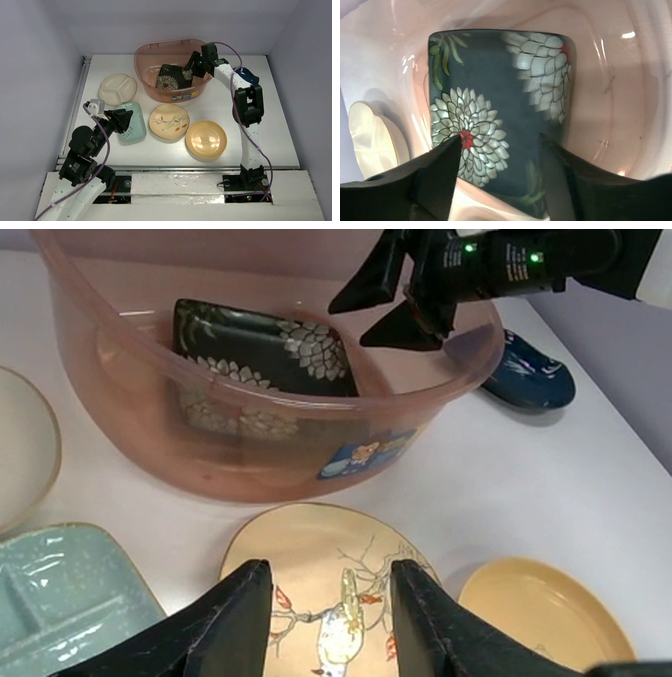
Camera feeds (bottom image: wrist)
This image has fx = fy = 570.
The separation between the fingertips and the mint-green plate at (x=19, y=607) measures 31.0 centimeters.
